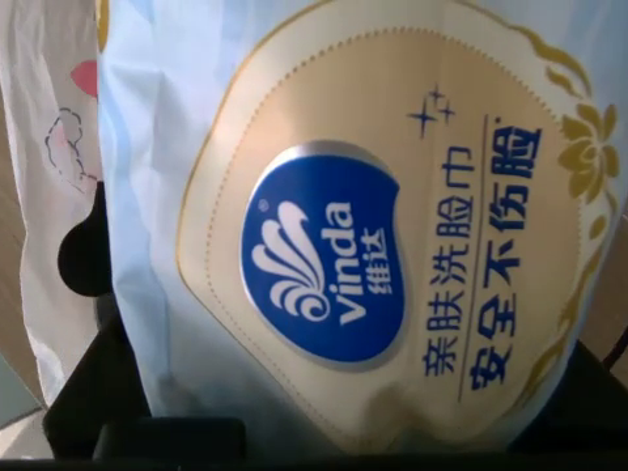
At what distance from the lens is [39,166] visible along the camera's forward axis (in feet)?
0.778

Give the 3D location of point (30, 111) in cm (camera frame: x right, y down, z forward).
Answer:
(-17.2, -7.5, 24.2)

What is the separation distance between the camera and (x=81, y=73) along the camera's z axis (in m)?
0.276

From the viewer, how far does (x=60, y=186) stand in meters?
0.244

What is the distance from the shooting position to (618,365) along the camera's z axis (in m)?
0.298

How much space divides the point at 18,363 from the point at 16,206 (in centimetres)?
11.4

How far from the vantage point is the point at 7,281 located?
286mm

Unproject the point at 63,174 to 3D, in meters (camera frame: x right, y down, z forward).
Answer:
(-0.153, -0.037, 0.246)

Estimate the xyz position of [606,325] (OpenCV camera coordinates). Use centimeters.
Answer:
(19.3, 6.0, 30.1)

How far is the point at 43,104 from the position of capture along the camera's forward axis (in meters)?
0.252

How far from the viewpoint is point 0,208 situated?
0.297m

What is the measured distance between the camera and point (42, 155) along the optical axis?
0.241 meters

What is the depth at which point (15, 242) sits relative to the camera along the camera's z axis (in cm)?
29.2
